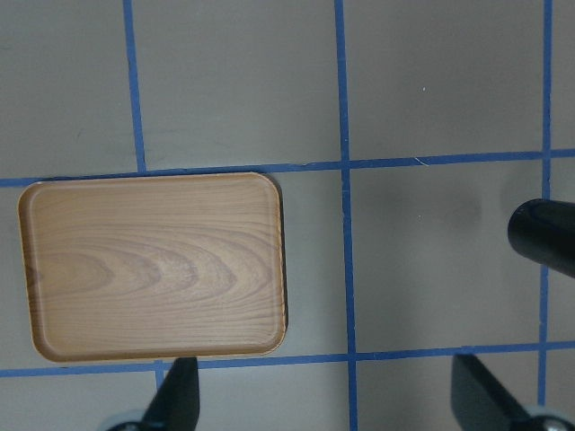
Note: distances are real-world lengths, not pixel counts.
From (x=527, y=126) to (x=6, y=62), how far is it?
0.62 metres

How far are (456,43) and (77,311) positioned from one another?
0.56 m

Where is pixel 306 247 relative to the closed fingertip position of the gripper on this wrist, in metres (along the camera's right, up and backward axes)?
(0.008, 0.020, -0.350)

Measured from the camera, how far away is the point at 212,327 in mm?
519

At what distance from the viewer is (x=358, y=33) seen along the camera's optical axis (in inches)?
19.02

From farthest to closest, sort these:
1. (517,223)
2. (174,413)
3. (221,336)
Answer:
(221,336) > (517,223) > (174,413)

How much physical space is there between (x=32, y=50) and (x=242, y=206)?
0.30 meters

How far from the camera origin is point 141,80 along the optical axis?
0.49 m

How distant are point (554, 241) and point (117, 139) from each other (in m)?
0.47

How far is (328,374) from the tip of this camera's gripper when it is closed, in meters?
0.40

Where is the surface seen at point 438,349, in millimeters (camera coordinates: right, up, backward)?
(189, -168, -528)

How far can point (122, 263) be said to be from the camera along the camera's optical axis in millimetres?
509

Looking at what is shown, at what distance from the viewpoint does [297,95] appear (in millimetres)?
490

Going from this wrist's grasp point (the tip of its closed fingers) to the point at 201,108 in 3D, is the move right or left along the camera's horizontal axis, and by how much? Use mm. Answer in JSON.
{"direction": "left", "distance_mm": 116}

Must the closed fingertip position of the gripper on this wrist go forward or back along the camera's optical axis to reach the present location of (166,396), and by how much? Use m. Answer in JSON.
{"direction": "back", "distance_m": 0.040}

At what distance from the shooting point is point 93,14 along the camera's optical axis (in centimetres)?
47.8

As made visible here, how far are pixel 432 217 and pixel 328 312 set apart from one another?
0.570 feet

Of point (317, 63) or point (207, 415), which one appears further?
point (207, 415)

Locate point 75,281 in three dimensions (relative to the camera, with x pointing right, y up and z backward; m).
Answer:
(-0.262, -0.079, -0.510)

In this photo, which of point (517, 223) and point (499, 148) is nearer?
point (517, 223)

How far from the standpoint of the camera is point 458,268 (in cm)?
51.6

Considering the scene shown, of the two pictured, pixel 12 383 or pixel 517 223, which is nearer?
pixel 517 223

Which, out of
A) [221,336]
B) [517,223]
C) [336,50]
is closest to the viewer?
[517,223]

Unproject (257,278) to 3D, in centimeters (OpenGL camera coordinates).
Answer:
(-4.0, -7.6, -51.3)

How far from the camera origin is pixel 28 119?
0.49 m

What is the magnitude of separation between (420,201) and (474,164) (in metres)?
0.08

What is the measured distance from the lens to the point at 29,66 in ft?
1.58
